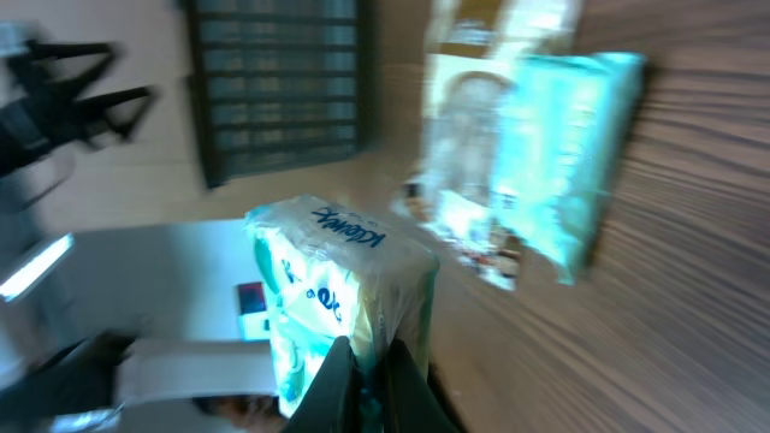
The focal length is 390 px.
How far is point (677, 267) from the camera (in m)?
0.174
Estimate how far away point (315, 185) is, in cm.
102.9
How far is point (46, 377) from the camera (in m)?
0.410
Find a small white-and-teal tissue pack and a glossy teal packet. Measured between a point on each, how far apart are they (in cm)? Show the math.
Small white-and-teal tissue pack: at (349, 274), depth ~ 9.2 cm
Glossy teal packet: at (570, 100), depth ~ 19.0 cm
Gap in the image plane ~ 12.3 cm
Depth gap = 19.0 - 9.2 = 9.8 cm
Distance = sqrt(gap in the image plane**2 + depth gap**2) = sqrt(12.3**2 + 9.8**2) = 15.7 cm
